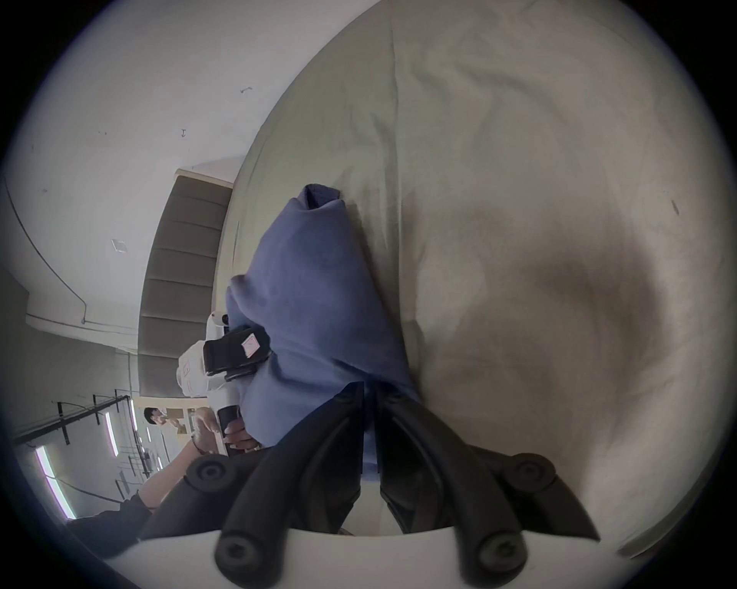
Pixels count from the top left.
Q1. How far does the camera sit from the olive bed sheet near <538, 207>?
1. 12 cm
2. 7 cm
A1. 2

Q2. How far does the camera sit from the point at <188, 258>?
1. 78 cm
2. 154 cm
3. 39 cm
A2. 1

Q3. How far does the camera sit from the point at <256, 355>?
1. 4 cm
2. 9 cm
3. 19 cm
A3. 3

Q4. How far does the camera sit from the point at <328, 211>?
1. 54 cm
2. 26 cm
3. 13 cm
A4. 3

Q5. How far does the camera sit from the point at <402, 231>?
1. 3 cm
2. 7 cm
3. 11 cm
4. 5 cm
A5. 3

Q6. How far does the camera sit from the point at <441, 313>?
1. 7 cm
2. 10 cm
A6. 2

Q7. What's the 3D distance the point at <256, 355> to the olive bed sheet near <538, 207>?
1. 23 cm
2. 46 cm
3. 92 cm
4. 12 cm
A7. 1

